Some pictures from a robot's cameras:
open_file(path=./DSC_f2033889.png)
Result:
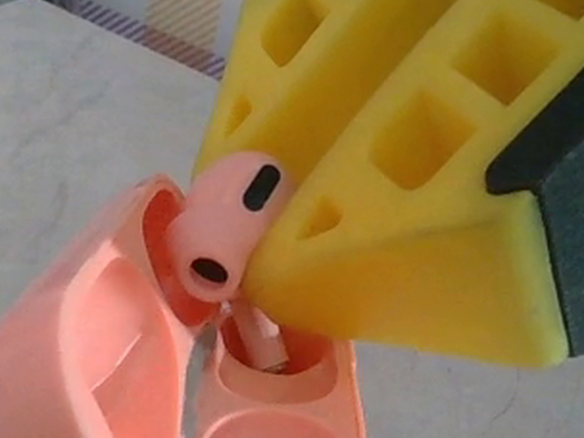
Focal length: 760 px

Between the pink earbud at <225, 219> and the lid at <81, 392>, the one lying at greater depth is the pink earbud.
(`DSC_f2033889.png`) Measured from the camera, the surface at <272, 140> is 10.3 centimetres away.
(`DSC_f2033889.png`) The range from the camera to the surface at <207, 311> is 9.2 centimetres.
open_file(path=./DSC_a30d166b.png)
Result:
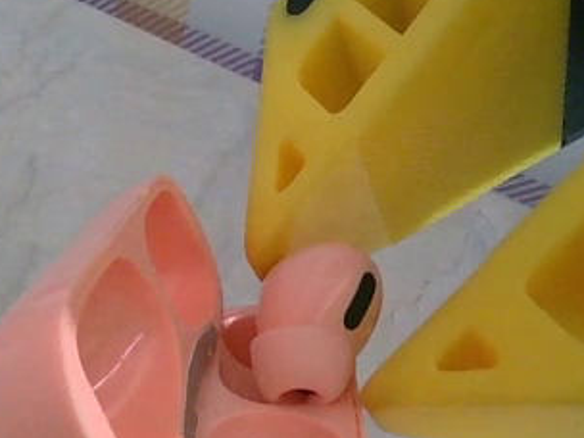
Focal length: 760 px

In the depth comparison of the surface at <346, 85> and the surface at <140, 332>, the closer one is the surface at <140, 332>.
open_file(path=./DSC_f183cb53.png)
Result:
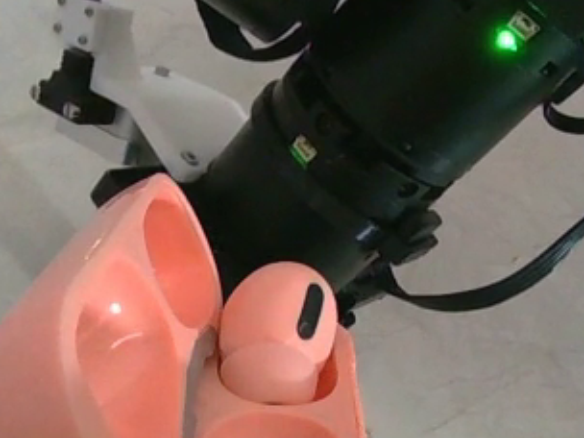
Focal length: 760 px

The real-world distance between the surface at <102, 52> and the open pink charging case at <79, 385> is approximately 20.7 centimetres.
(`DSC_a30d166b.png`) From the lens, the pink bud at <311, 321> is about 8.8 centimetres away.
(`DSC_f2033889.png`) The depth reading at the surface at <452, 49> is 8.5 centimetres.
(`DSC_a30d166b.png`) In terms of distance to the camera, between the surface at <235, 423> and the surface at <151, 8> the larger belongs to the surface at <151, 8>.
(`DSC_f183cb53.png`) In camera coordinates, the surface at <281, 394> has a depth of 8.6 centimetres.
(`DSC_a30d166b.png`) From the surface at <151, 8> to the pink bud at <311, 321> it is 78.7 centimetres.
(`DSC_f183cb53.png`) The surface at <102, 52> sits 24.6 centimetres from the camera.
